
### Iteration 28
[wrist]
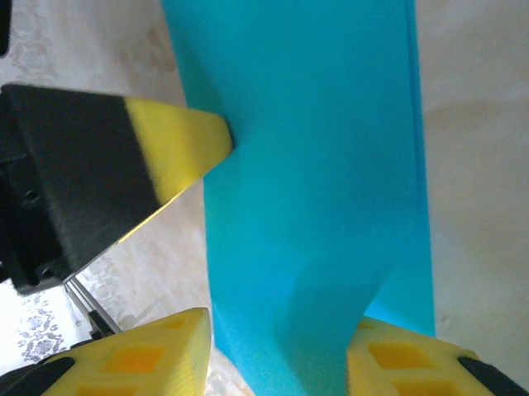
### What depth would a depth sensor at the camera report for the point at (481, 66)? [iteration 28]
Approximately 6.5 cm.

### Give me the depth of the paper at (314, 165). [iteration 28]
Approximately 10.3 cm.


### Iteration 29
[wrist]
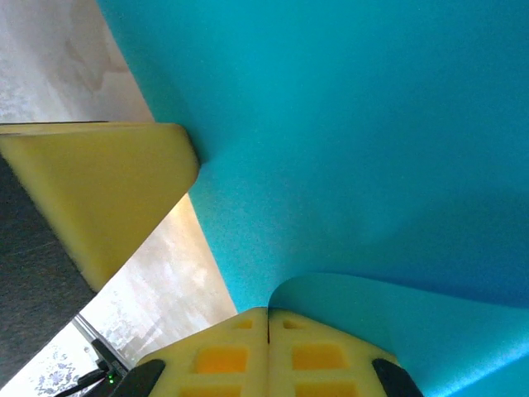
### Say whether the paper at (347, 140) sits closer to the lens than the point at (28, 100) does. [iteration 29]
Yes.

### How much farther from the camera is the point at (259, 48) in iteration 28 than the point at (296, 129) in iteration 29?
3.9 cm.

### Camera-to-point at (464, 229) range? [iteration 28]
Approximately 7.7 cm.

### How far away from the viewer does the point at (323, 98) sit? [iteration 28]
Approximately 9.4 cm.

